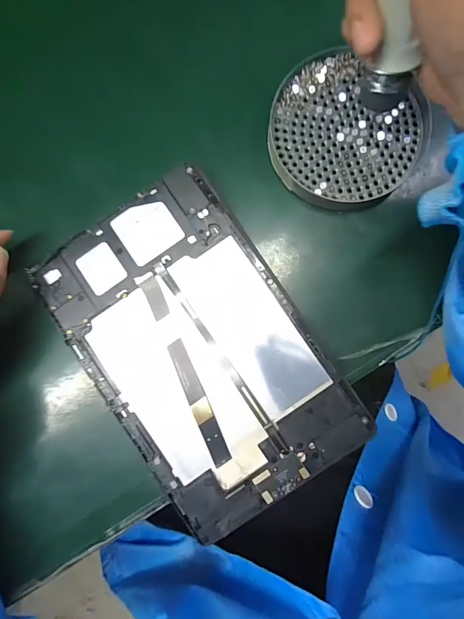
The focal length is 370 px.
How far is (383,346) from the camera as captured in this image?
0.929ft

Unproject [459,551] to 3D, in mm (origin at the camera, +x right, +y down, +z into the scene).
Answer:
(154, 164, 253)

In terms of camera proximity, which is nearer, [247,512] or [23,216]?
[247,512]

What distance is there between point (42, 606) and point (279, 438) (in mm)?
1170

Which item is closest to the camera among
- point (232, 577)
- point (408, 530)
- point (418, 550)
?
point (418, 550)

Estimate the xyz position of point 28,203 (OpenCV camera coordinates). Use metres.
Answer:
(-0.171, -0.089, 0.315)

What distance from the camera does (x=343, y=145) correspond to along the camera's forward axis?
283 millimetres

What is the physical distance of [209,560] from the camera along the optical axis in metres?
0.332

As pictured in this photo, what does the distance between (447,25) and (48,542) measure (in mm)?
394

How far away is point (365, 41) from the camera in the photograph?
0.168 meters

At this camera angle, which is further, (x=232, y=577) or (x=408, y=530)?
(x=232, y=577)

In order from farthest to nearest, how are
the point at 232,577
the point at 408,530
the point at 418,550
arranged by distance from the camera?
the point at 232,577 > the point at 408,530 > the point at 418,550

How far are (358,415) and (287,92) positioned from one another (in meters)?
0.246

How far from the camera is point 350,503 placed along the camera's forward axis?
1.078 feet

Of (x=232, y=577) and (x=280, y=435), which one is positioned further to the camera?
(x=232, y=577)

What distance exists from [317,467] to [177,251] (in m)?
0.187

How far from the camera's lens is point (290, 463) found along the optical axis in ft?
0.877

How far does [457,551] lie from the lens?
0.829ft

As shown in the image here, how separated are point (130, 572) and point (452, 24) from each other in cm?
52.7

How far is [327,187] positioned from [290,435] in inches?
7.24

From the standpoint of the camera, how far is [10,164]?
0.326m

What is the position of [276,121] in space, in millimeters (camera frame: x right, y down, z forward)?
(34, -143, 284)

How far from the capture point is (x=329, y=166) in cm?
28.2
